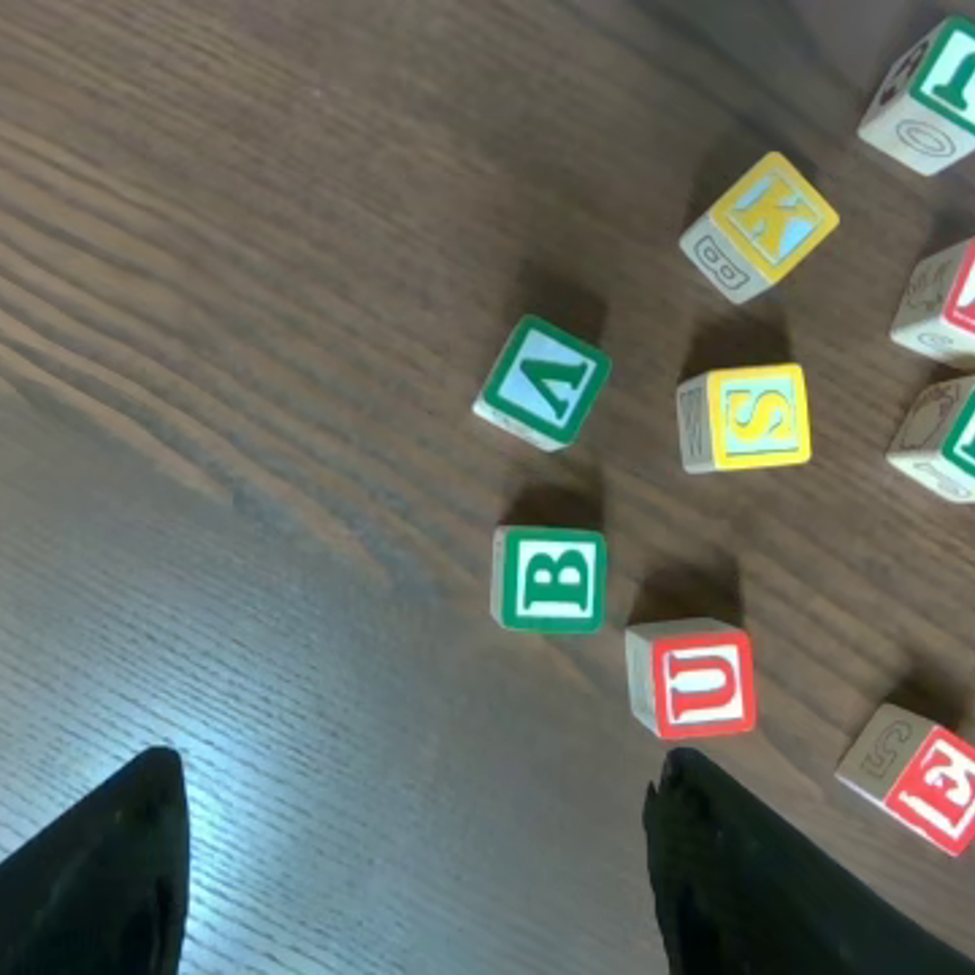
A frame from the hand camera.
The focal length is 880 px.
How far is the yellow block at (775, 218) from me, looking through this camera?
Roughly 264 mm.
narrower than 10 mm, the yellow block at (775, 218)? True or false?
False.
